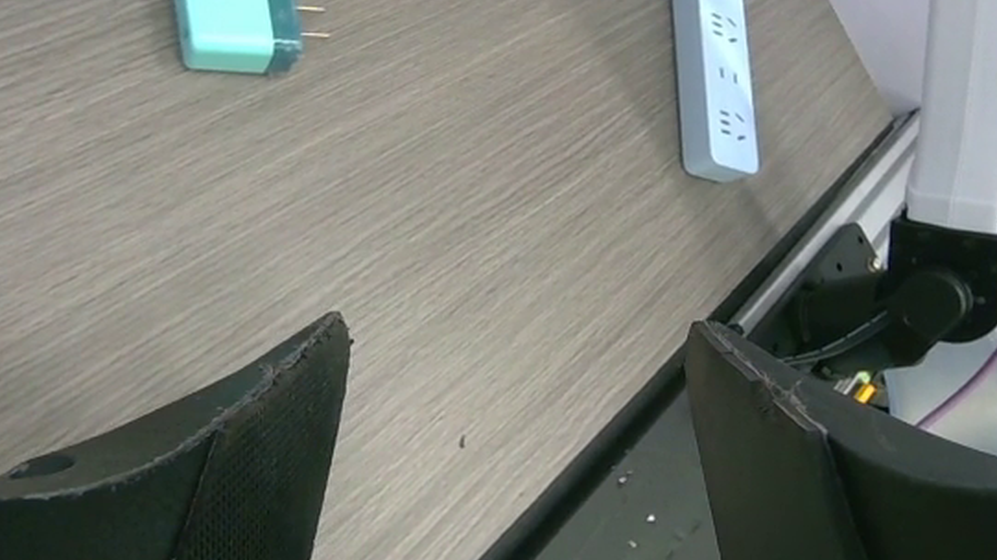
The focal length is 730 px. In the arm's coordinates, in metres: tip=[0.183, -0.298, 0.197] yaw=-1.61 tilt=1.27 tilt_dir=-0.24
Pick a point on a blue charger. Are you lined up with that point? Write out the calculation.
Blue charger: pixel (236, 10)
Spot straight below the gripper: (285, 416)
Gap right in the picture: about -0.046 m
Gap up in the picture: about 0.157 m
Picture right, in the arm's axes = (cos(yaw), sin(yaw)) = (cos(-1.61), sin(-1.61)) = (-0.039, -0.999)
Picture up, in the arm's axes = (-sin(yaw), cos(yaw)) = (0.999, -0.039)
Move = gap right * picture right + gap up * picture up = -0.046 * (-0.039, -0.999) + 0.157 * (0.999, -0.039) = (0.159, 0.040) m
Target = tip + move = (0.183, -0.298) + (0.159, 0.040) = (0.342, -0.258) m
Distance to move = sqrt(0.159^2 + 0.040^2) = 0.164 m
Lined up (within 0.02 m)? 0.164 >= 0.02, so no
